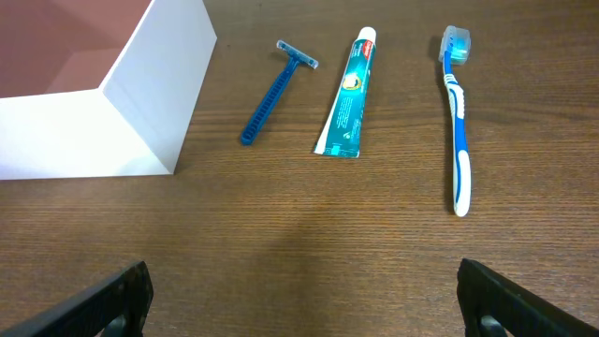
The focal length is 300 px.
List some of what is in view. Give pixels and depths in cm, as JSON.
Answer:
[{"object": "toothpaste tube", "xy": [348, 94], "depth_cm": 25.4}]

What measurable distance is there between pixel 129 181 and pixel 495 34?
0.37 m

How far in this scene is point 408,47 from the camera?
0.30 meters

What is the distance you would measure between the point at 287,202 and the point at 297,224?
19mm

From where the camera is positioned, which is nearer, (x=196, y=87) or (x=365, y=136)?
(x=365, y=136)

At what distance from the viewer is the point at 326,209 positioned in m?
0.22

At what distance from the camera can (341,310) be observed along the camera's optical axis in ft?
0.59

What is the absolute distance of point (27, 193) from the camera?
0.26 meters

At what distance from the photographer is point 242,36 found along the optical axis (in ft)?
1.17

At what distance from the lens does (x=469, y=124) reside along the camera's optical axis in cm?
24.1

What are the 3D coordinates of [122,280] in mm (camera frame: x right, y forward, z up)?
(-47, 80, -30)

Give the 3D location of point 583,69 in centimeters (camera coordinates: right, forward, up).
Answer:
(24.4, 25.6, 8.3)

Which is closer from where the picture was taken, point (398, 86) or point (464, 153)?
point (464, 153)

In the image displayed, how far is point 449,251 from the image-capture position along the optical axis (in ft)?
0.62

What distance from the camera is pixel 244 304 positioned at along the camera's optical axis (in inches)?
7.41

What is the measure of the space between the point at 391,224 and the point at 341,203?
37 mm

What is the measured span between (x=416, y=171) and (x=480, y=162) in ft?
0.15

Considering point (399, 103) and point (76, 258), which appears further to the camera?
point (399, 103)
